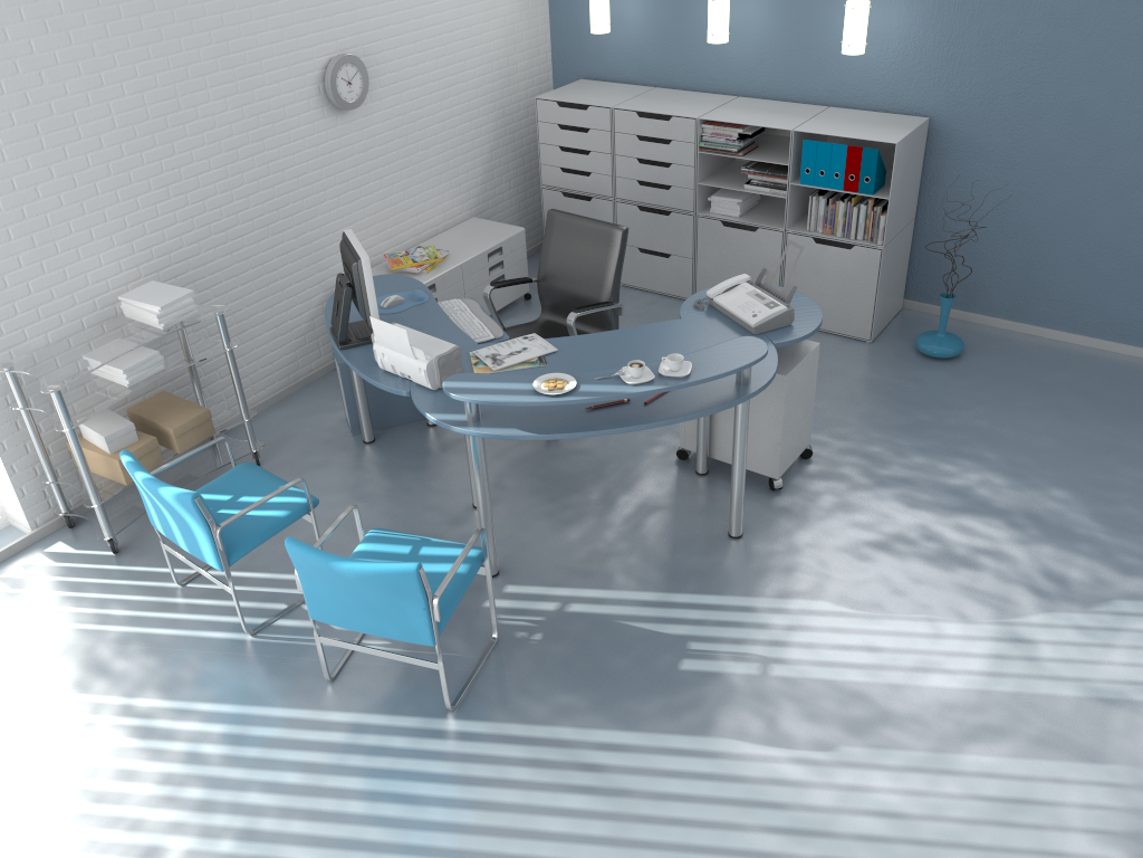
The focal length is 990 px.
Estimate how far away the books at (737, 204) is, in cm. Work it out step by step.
Opposite edges: (709, 199), (757, 202)
True size: about 29.1 cm
Size in pixels = sqrt((757 - 709)^2 + (202 - 199)^2) = 48 px
Depth = focal length * true size / size in pixels = 990 * 29.1 / 48 = 600.2 cm
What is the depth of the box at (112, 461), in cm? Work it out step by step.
Opposite edges: (86, 461), (162, 457)
True size: about 33.6 cm
Size in pixels = sqrt((162 - 86)^2 + (461 - 457)^2) = 76 px
Depth = focal length * true size / size in pixels = 990 * 33.6 / 76 = 437.7 cm
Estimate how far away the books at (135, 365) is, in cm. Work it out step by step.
Opposite edges: (100, 367), (164, 364)
True size: about 28.2 cm
Size in pixels = sqrt((164 - 100)^2 + (367 - 364)^2) = 64 px
Depth = focal length * true size / size in pixels = 990 * 28.2 / 64 = 436.2 cm
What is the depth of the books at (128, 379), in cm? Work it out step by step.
Opposite edges: (91, 373), (163, 369)
True size: about 31.7 cm
Size in pixels = sqrt((163 - 91)^2 + (373 - 369)^2) = 72 px
Depth = focal length * true size / size in pixels = 990 * 31.7 / 72 = 435.9 cm
